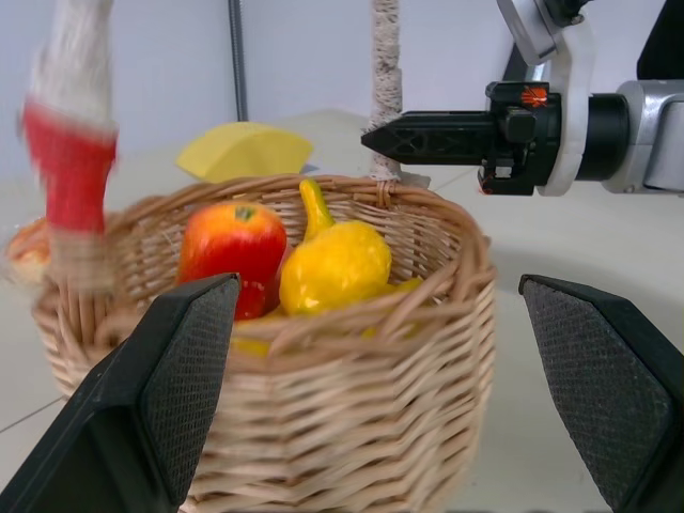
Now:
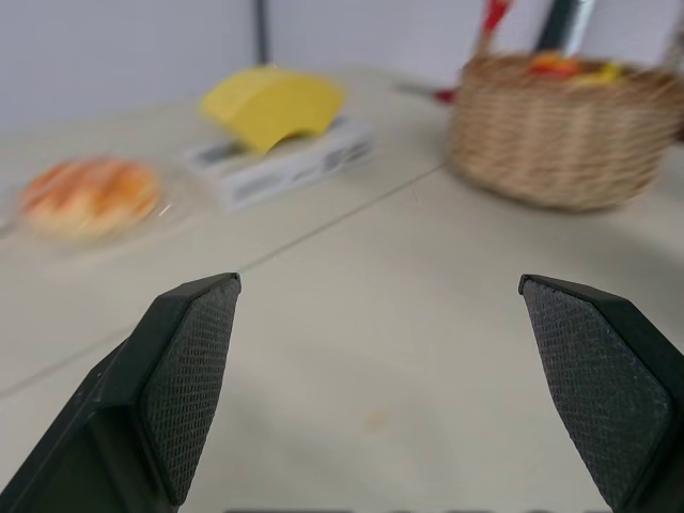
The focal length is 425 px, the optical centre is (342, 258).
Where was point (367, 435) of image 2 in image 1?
hidden
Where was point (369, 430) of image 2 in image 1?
hidden
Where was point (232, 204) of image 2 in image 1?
hidden
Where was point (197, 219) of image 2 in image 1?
hidden
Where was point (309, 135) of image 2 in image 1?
hidden
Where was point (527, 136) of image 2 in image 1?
hidden
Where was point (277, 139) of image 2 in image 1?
hidden
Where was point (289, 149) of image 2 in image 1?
hidden
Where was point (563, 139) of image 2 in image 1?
hidden
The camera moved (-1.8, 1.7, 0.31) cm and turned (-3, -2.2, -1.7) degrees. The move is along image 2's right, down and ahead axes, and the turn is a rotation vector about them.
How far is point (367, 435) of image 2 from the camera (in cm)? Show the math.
Same point in image 1: hidden, so can't triangulate
Estimated depth ≈ 19.0 cm
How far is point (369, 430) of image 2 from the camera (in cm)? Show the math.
Same point in image 1: hidden, so can't triangulate
Estimated depth ≈ 19.2 cm
